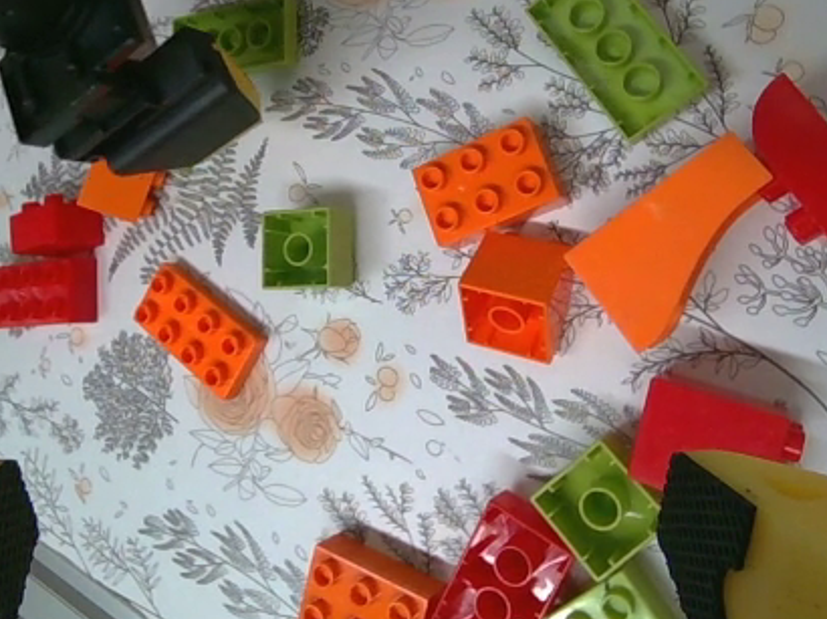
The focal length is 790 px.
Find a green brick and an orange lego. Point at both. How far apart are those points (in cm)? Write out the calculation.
Green brick: pixel (589, 17), depth: about 28.4 cm
Orange lego: pixel (640, 265), depth: about 24.4 cm
Difference in the image plane: about 8.6 cm
Depth difference = 28.4 - 24.4 = 4.0 cm
Straight-line distance = sqrt(difference in the image plane^2 + depth difference^2) = sqrt(8.6^2 + 4.0^2) = 9.5 cm
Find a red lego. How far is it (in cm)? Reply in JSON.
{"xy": [813, 168], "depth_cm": 22.5}
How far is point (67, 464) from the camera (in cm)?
38.7
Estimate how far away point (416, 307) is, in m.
0.31
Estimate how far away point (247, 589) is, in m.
0.33
